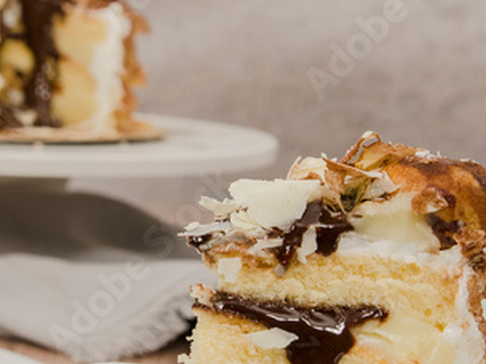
If I'm looking through this camera, how far away is the surface at (442, 348)? Give it in centimetres.
=> 46.2
Distance of the slice of cake seen at (336, 334) relative to the white chocolate shaving seen at (274, 200)? Give it in centimetres.
=> 4.3
the surface at (386, 356) further than 90 centimetres from cam
=> no
Distance between the surface at (397, 182) and the surface at (442, 348) please
Give it in centimetres.
=> 4.9
Give me the depth of the slice of cake seen at (336, 334). Give it in centimetres.
=> 46.3
Report the point-to-point distance between the surface at (386, 356) and the surface at (312, 358). Give it in centimetres.
=> 2.1
Depth to the white chocolate shaving seen at (274, 200), please. Give it in centimetres.
=> 45.5
